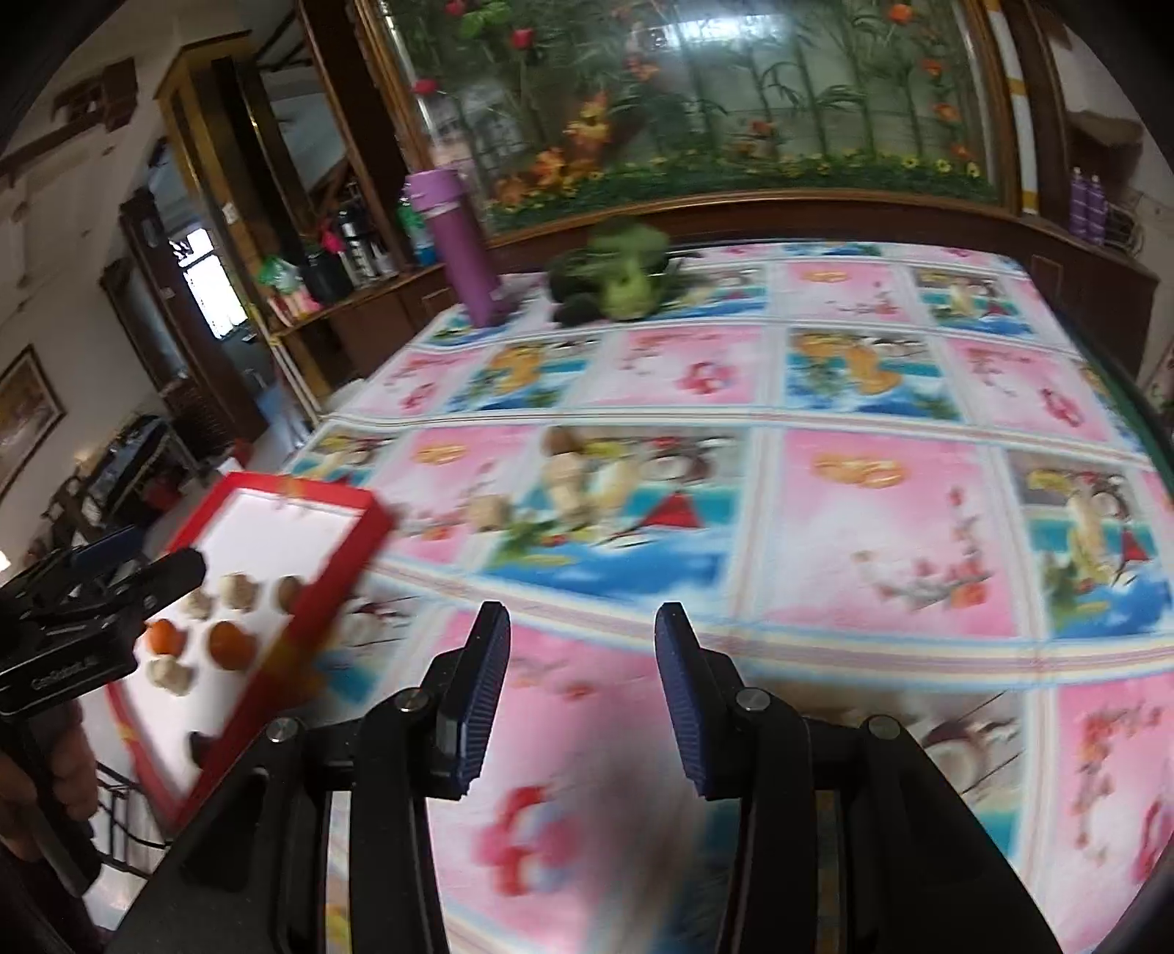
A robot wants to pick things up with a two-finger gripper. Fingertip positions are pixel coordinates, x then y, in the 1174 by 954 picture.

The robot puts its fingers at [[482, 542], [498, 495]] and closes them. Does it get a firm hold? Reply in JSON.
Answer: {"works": true}

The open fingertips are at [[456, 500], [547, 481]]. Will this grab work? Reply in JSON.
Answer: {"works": false, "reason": "misses"}

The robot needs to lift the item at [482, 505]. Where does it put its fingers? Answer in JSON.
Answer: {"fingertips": [[466, 521], [525, 511]]}

